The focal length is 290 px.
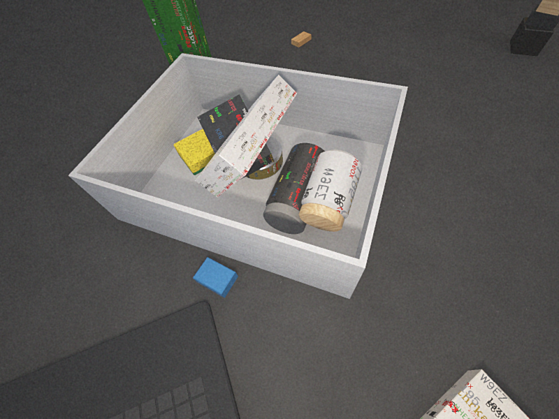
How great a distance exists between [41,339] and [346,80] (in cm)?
57.9

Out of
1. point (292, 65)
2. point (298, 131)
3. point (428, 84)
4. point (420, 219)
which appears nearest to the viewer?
point (420, 219)

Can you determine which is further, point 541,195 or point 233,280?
point 541,195

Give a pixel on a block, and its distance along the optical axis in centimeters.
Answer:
(216, 277), 39.7 centimeters

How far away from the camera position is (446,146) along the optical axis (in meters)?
0.516

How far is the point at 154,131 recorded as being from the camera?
0.506m

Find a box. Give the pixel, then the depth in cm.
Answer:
(247,139), 37.3 cm

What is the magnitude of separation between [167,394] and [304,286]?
210 mm

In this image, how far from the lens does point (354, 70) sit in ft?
2.145

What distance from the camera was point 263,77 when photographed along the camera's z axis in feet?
1.633

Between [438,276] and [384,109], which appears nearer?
[438,276]

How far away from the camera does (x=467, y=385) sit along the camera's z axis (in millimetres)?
300

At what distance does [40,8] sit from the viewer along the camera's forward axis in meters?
0.978

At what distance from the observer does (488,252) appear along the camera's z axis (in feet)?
1.337

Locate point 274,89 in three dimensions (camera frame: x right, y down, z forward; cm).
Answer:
(-0.7, -18.2, 43.1)

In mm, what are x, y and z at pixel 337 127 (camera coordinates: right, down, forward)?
(107, -153, 531)

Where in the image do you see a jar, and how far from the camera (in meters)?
(330, 190), 0.352 meters

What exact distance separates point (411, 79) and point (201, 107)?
1.506 ft

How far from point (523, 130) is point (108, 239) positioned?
0.754 metres

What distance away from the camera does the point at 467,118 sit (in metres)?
0.548
